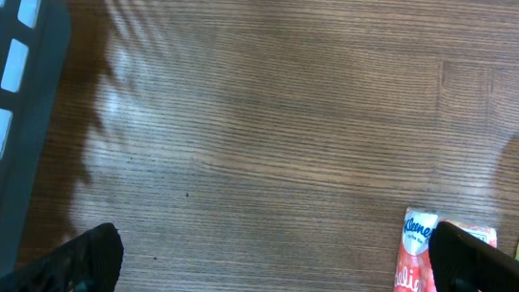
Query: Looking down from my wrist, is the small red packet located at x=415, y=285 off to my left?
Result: Nope.
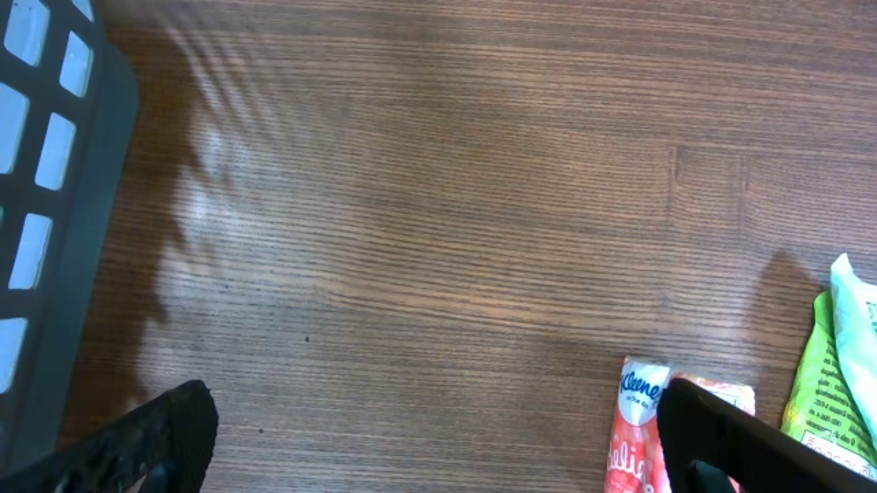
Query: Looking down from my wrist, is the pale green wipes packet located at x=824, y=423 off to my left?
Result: Nope.
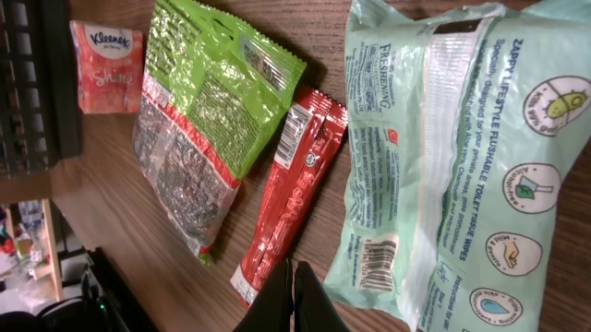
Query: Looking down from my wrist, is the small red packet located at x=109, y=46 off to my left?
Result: Yep.
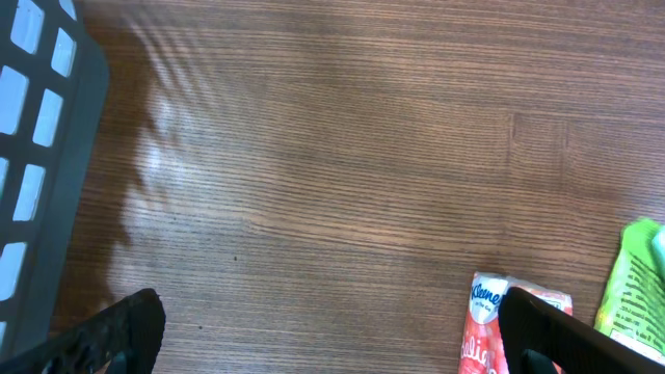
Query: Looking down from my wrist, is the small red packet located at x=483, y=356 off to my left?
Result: Nope.
